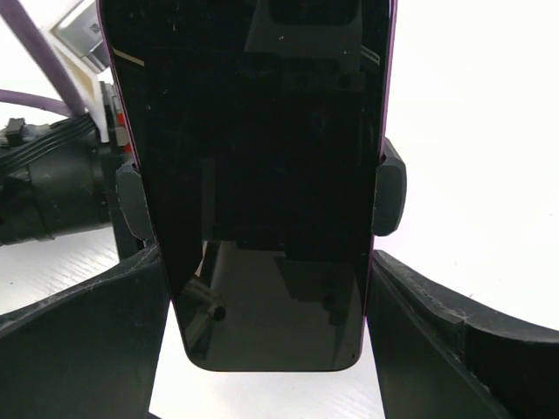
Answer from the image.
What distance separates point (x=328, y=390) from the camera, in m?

It's about 0.32 metres away.

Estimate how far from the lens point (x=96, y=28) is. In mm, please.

Roughly 156 millimetres.

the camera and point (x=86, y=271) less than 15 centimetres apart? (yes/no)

no

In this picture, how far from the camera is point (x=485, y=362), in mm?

64 millimetres from the camera.

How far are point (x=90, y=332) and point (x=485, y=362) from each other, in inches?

Close to 3 inches.

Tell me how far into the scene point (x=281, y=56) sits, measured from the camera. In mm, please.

89 millimetres from the camera.

